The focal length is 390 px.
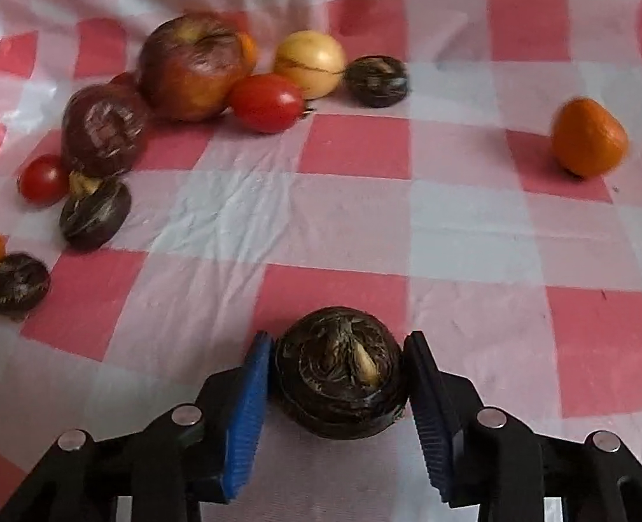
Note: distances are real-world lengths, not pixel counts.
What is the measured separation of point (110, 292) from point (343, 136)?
14.4cm

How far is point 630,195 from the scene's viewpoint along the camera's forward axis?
169 millimetres

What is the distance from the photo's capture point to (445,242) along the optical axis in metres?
0.159

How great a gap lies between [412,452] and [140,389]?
0.097m

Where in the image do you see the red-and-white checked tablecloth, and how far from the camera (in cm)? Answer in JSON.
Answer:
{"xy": [463, 231], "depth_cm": 16.2}

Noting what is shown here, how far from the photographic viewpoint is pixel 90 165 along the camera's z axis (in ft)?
0.552

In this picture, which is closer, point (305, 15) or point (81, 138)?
point (81, 138)

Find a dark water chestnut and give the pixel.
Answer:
[339, 381]

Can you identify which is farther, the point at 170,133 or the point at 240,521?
the point at 170,133

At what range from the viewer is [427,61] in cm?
23.4

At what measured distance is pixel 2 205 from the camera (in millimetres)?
206

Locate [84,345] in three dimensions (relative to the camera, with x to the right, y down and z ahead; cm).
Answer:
(-9.9, 3.6, 14.0)

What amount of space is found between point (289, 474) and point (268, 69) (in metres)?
0.252

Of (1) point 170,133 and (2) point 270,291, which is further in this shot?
(1) point 170,133

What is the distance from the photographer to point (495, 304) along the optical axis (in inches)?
5.48

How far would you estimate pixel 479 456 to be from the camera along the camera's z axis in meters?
0.068

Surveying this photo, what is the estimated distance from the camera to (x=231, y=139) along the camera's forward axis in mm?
215

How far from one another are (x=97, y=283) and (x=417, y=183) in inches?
6.20

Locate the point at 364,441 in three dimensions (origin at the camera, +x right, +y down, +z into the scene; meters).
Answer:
(0.013, 0.057, 0.114)
